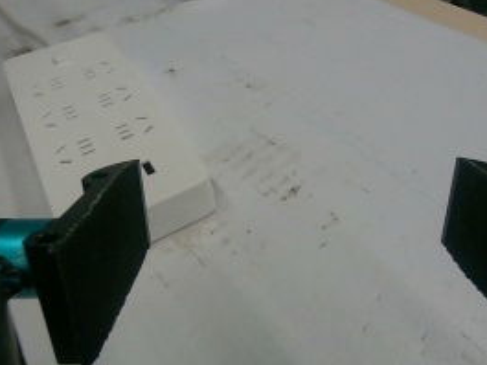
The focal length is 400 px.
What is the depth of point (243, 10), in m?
0.432
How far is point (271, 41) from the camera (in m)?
0.385
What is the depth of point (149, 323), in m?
0.204
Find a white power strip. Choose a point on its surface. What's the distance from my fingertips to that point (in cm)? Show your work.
Where the fingertips would meet: pixel (295, 228), depth ≈ 11.2 cm
White power strip: pixel (98, 123), depth ≈ 26.4 cm
Ahead = object depth − fingertip depth = 26.4 − 11.2 = 15.2 cm
Right of the fingertips ≈ -11.9 cm
Down from the fingertips ≈ -6.0 cm
Straight-line distance = √(ahead² + right² + down²) = √(15.2² + (-11.9)² + (-6.0)²) = 20.2 cm
